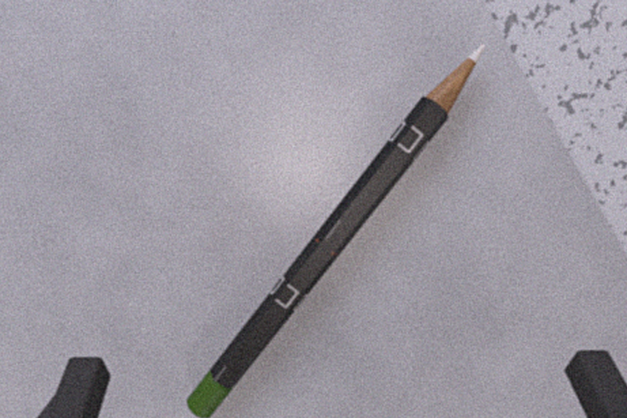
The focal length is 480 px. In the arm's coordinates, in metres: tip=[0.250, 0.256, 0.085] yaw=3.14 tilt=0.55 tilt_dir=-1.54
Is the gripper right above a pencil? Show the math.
Pencil: pixel (331, 240)
Spot straight below the gripper: (328, 291)
Offset right in the image ~ 0.000 m
Offset up in the image ~ 0.019 m
Image right, in the arm's axes = (cos(yaw), sin(yaw)) = (cos(3.14), sin(3.14)) = (-1.000, 0.002)
Image up, in the arm's axes = (-sin(yaw), cos(yaw)) = (-0.002, -1.000)
Move = offset right * image right + offset up * image up = 0.000 * (-1.000, 0.002) + 0.019 * (-0.002, -1.000) = (0.000, -0.019) m
Target = tip + move = (0.250, 0.256) + (0.000, -0.019) = (0.250, 0.237) m
Distance to move = sqrt(0.000**2 + (-0.019)**2) = 0.019 m
Lined up (within 0.02 m)? 0.019 < 0.02, so yes
